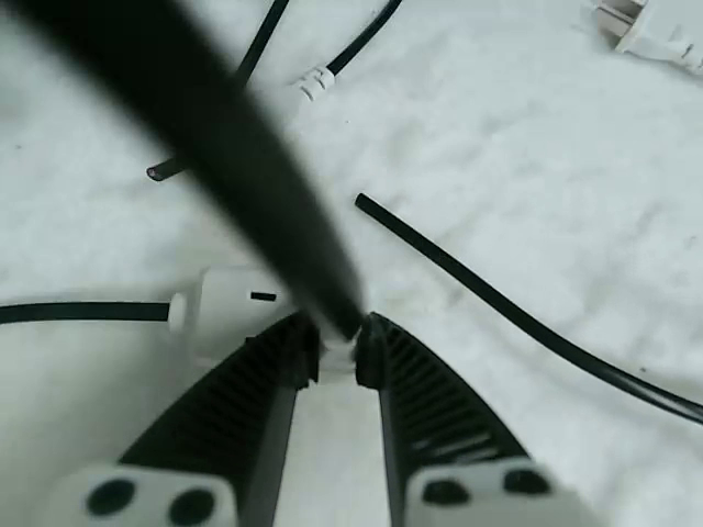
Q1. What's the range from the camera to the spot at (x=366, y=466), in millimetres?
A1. 145 mm

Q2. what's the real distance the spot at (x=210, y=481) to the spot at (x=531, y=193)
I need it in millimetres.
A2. 148 mm

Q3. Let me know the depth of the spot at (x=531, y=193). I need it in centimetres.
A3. 18.1 cm

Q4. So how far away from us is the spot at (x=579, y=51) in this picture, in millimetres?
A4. 202 mm

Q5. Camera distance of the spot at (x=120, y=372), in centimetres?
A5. 14.9 cm

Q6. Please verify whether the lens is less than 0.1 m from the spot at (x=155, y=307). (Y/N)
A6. N

